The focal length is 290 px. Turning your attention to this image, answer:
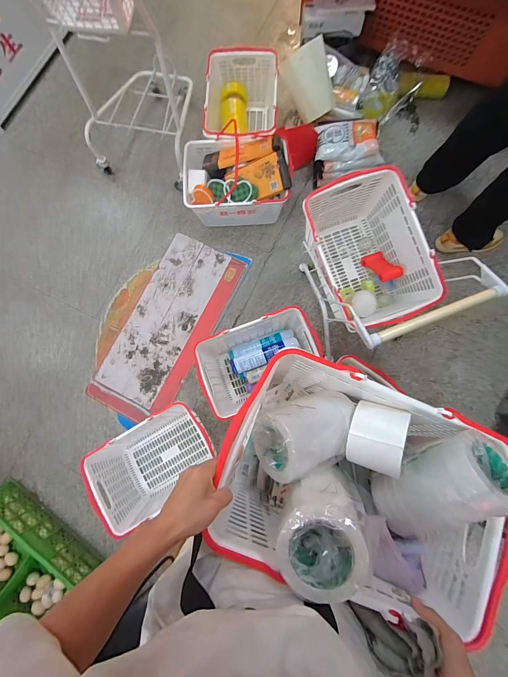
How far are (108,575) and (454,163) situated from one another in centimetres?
156.1

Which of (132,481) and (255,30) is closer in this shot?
(132,481)

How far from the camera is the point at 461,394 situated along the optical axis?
129.3 centimetres

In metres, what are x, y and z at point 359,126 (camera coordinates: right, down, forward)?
(0.445, -0.895, 1.240)

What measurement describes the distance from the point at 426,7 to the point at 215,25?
1.003 meters

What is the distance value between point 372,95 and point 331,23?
1.021ft

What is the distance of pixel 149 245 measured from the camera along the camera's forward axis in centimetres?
141.2

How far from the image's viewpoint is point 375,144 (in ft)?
4.025

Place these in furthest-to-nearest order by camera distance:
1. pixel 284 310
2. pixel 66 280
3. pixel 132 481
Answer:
pixel 66 280 → pixel 132 481 → pixel 284 310

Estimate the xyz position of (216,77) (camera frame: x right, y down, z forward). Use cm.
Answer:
(-16.6, -115.7, 129.7)

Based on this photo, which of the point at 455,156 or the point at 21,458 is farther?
the point at 21,458

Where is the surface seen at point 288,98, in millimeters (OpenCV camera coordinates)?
(169, -1179, 1437)

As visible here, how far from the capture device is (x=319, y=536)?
0.394 metres

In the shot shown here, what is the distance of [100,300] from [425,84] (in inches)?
70.34

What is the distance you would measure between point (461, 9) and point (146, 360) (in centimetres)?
187.6

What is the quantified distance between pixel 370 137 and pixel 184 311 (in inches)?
42.91

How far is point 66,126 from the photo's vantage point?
1459 millimetres

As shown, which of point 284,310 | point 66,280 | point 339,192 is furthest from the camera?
point 66,280

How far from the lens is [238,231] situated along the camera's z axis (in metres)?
1.387

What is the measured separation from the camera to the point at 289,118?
4.577ft

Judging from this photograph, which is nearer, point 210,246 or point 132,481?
point 132,481

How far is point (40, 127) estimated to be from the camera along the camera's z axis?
146.7 cm

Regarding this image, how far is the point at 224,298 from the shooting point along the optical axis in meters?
1.369
